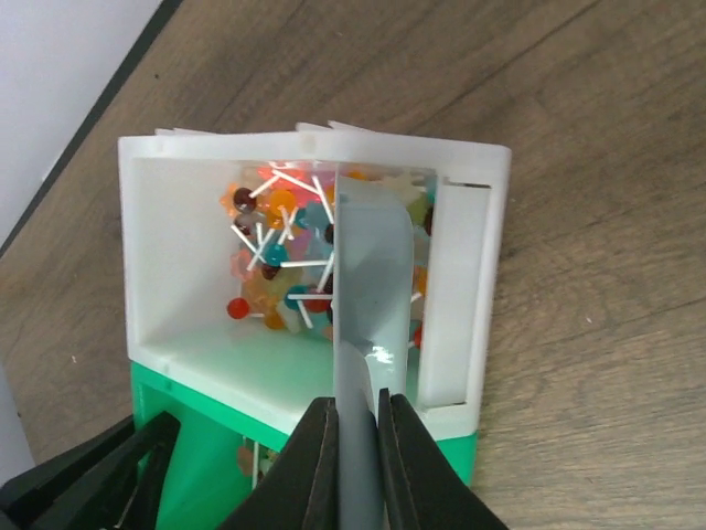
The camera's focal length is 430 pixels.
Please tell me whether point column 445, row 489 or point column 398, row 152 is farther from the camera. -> point column 398, row 152
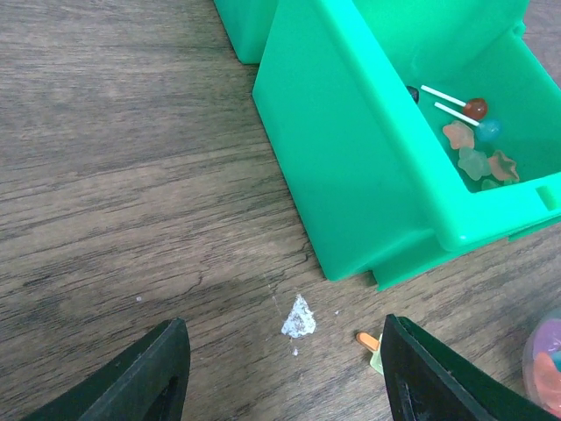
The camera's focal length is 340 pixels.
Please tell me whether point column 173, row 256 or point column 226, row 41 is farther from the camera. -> point column 226, row 41
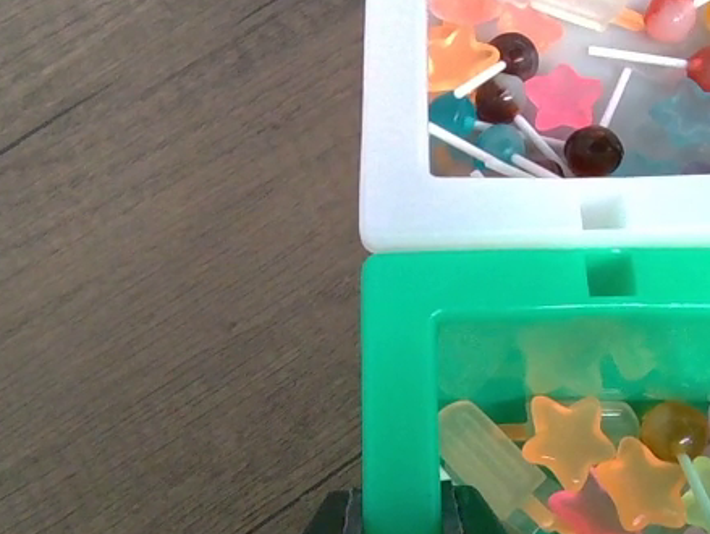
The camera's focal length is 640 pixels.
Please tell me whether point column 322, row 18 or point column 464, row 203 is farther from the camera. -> point column 322, row 18
